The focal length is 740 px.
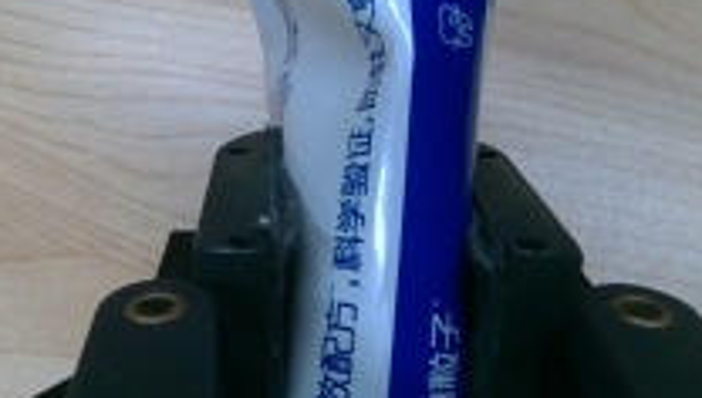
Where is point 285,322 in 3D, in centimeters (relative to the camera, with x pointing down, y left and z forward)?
(1.4, 0.8, 8.4)

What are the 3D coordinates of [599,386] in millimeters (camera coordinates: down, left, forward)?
(17, -22, 68)

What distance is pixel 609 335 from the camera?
7.1 cm

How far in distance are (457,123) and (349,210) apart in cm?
1.5

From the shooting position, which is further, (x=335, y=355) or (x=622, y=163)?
(x=622, y=163)

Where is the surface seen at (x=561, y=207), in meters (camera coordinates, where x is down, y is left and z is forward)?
(0.002, -0.044, 0.158)

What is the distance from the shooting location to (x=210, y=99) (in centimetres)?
16.9

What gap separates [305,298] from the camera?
82mm

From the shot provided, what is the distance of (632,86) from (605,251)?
38 millimetres

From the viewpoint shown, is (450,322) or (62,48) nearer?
(450,322)

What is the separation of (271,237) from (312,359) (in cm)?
1.4

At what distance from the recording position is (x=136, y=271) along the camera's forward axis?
159mm

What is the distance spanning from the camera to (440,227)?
0.261ft

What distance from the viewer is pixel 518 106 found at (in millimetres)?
165

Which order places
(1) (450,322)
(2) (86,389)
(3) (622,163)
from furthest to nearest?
1. (3) (622,163)
2. (1) (450,322)
3. (2) (86,389)

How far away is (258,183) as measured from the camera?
0.09 metres

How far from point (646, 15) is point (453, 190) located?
4.44 inches

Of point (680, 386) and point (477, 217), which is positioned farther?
point (477, 217)

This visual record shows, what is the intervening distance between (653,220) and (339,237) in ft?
0.33

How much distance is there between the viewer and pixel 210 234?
7.8 centimetres

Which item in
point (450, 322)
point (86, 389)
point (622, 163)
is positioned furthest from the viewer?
point (622, 163)

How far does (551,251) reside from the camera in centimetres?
7.6
